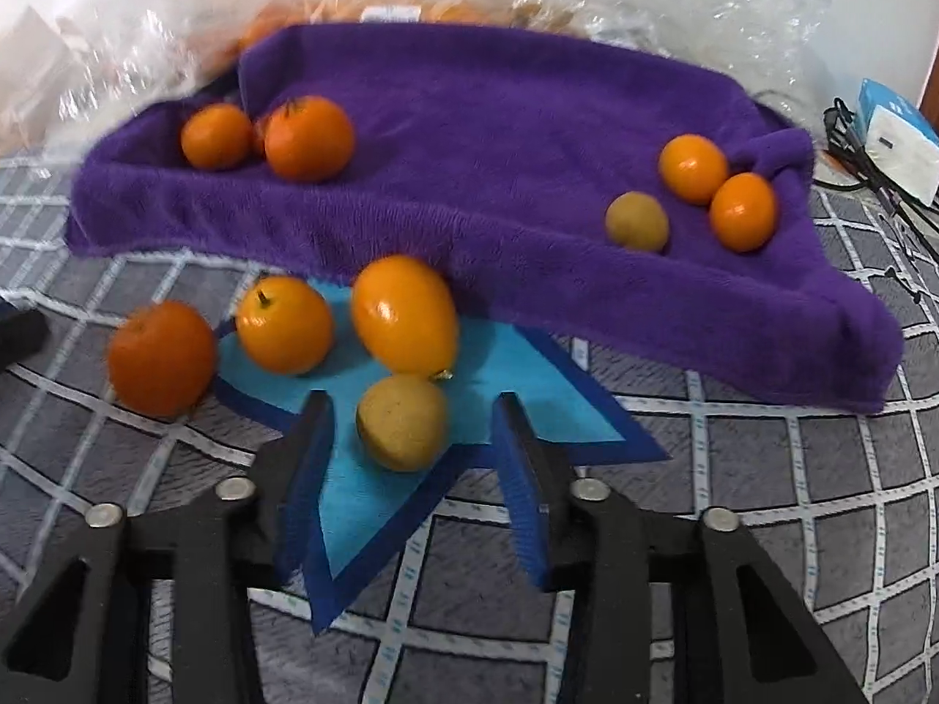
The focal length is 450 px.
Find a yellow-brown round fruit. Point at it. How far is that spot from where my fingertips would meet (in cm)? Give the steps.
Where the fingertips would meet: at (415, 414), depth ≈ 12.9 cm
Yellow-brown round fruit: at (402, 422), depth ≈ 11.4 cm
Forward = object depth - fingertip depth = 11.4 - 12.9 = -1.5 cm
Right of the fingertips ≈ -0.3 cm
Down from the fingertips ≈ -0.2 cm
Distance = √(forward² + right² + down²) = √((-1.5)² + (-0.3)² + (-0.2)²) = 1.5 cm
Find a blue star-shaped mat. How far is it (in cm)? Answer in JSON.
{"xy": [390, 494], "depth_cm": 11.9}
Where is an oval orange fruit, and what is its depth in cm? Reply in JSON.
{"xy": [404, 315], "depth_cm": 13.1}
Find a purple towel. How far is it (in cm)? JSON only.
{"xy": [477, 143], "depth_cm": 22.3}
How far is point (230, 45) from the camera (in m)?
0.295
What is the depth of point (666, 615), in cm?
8.4
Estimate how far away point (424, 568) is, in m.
0.104
